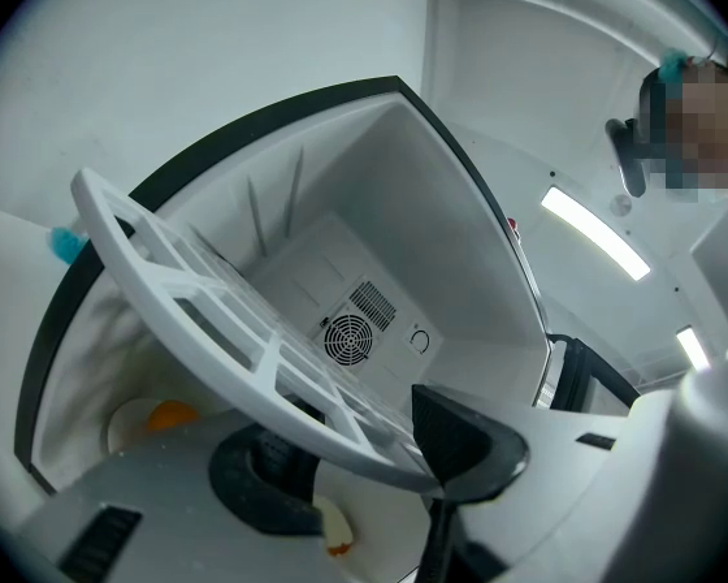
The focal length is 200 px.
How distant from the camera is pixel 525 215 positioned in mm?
1685

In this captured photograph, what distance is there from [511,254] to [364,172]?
0.19 meters

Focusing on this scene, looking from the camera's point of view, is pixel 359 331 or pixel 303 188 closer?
pixel 303 188

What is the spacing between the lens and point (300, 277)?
283mm

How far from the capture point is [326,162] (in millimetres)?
145

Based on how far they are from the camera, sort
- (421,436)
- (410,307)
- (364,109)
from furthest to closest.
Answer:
1. (410,307)
2. (364,109)
3. (421,436)

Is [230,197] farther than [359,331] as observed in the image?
No

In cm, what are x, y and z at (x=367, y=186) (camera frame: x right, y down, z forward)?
(0.4, -13.2, 22.8)

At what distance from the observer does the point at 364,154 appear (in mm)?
177

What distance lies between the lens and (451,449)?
6.2cm

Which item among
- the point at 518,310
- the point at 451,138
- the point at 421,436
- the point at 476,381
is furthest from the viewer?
the point at 476,381

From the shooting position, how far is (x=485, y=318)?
0.27 metres

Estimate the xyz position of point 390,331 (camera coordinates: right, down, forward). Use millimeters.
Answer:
(47, 70, 342)

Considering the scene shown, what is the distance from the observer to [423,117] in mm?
134

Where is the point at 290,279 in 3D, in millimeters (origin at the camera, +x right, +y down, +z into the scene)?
(-107, -18, 277)

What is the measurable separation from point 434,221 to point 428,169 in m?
0.06

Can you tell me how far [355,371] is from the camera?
308 millimetres

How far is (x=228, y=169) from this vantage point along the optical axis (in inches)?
2.91

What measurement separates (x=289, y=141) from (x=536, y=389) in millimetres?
364

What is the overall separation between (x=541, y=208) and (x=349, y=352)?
238.4 centimetres

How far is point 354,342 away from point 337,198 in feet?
0.71

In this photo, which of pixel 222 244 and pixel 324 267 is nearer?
pixel 222 244

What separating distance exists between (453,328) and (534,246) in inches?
96.00
